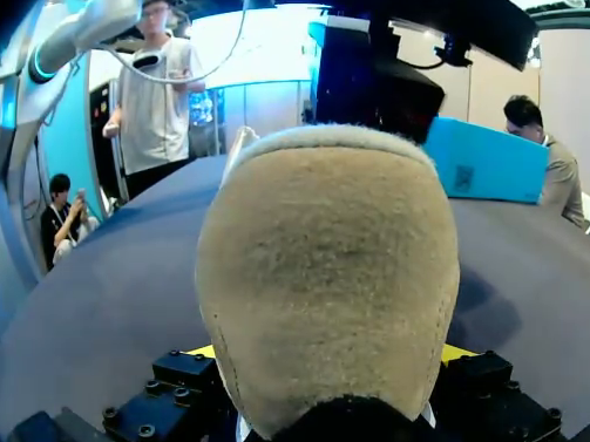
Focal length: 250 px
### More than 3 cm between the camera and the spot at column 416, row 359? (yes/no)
yes

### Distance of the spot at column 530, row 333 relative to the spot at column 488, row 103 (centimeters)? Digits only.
271.0

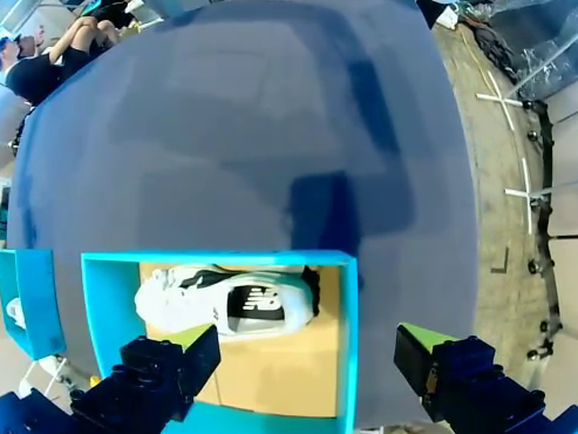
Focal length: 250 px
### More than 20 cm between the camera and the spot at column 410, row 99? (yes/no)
yes

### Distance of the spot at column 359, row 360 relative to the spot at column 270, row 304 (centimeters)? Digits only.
17.4

